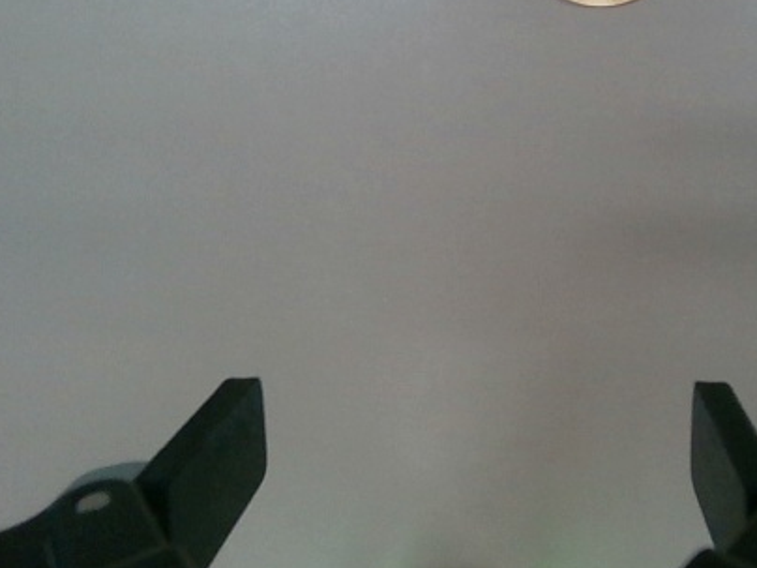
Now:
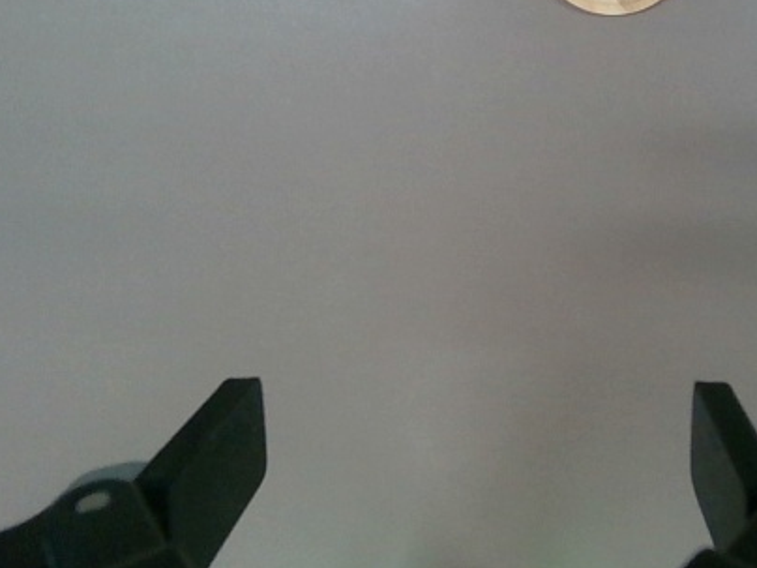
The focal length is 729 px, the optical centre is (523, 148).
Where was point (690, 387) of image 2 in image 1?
[690, 385]
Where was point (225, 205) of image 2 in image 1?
[217, 204]
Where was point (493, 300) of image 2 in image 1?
[487, 295]
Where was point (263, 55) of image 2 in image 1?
[251, 52]
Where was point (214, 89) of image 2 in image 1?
[203, 87]
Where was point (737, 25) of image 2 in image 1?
[727, 14]
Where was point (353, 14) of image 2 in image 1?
[341, 9]
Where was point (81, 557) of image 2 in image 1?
on the gripper
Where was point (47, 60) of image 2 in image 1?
[36, 62]
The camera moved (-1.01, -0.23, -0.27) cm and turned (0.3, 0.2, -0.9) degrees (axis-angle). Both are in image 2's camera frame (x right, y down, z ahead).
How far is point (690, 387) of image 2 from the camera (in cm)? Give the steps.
Match in image 1: (690, 385)
Lens distortion: small
Without the rotation = (690, 385) rotated by (-0.3, -0.2, 0.9) degrees = (684, 392)
Parallax in x = 684 - 690 = -6 px, too small to triangulate
Depth ~ 67.4 cm
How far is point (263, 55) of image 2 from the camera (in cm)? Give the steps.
Match in image 1: (251, 52)
Lens distortion: small
Without the rotation = (251, 52) rotated by (-0.3, -0.2, 0.9) degrees = (250, 51)
Parallax in x = 250 - 263 = -13 px
Pixels from centre = 250 - 523 = -273 px
Depth = (focal length * move right - pixels from centre * move ahead) / parallax = (729 * (-1.01) - (-273) * (-0.27)) / (-13) = (-736.29 - 73.71) / (-13) = -810 / (-13) = 62.3 cm
